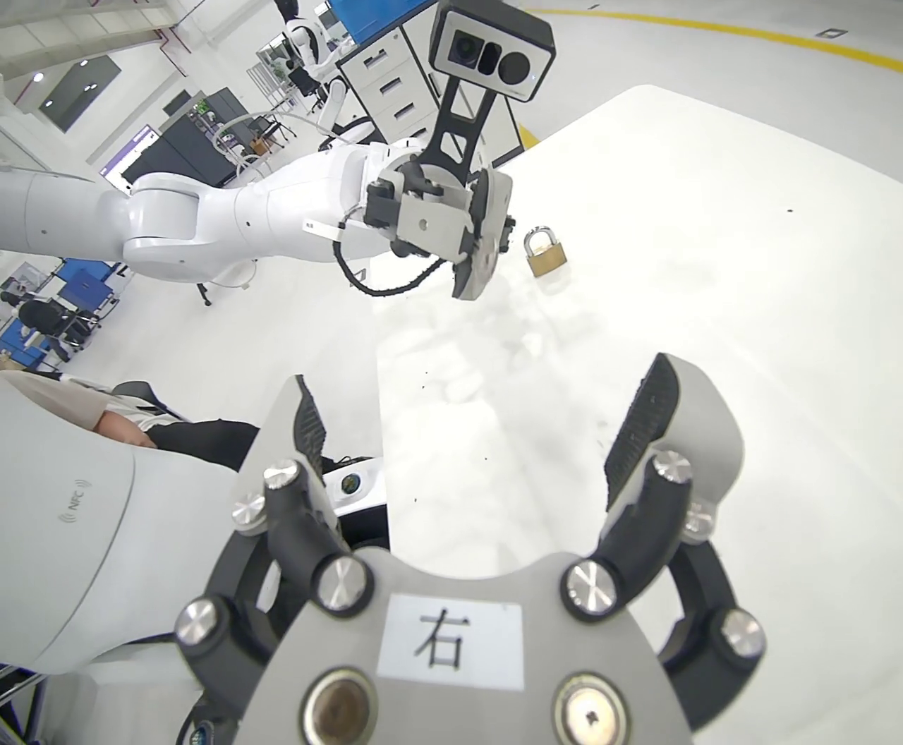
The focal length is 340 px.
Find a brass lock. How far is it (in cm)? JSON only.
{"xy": [546, 251], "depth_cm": 40.4}
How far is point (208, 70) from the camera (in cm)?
423.5
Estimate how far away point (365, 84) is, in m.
1.819
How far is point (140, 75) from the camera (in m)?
3.964
